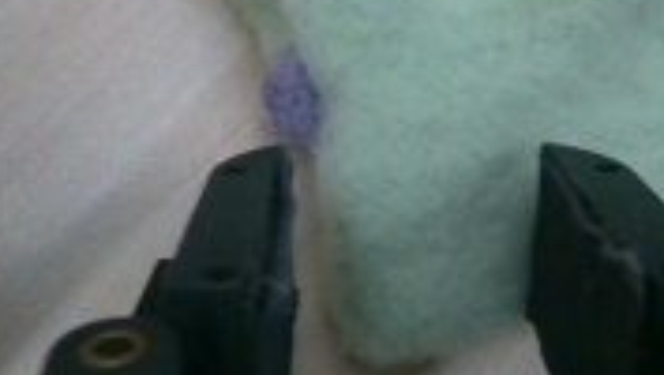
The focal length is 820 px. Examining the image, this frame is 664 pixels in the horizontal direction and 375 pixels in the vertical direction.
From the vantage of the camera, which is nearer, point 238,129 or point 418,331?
point 418,331

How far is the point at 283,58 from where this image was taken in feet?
0.344

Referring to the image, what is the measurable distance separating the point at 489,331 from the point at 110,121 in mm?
60

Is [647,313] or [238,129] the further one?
[238,129]

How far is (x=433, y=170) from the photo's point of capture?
0.308 ft

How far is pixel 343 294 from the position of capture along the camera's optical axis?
95 millimetres

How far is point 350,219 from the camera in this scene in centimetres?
9.2

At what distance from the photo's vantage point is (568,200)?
0.273 ft

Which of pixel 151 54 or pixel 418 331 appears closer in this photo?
pixel 418 331

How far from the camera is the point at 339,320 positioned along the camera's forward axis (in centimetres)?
11.2

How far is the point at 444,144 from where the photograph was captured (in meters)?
0.095

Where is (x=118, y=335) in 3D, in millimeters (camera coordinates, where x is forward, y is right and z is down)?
(67, -17, 12)

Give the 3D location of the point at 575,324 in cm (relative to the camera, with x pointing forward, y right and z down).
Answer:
(8.2, 2.4, 1.4)

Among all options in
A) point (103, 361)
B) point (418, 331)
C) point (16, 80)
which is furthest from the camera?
point (16, 80)

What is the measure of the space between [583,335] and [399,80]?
0.117 ft

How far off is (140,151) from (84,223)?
1.3cm

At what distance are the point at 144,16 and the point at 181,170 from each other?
0.98 inches

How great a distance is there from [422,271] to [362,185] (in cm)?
1.2

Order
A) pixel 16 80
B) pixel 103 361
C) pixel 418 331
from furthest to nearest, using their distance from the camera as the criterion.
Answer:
1. pixel 16 80
2. pixel 418 331
3. pixel 103 361

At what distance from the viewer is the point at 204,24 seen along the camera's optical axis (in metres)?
0.124

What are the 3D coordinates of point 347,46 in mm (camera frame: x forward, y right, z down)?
(97, 2, -17)

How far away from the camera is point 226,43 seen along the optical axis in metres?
0.124
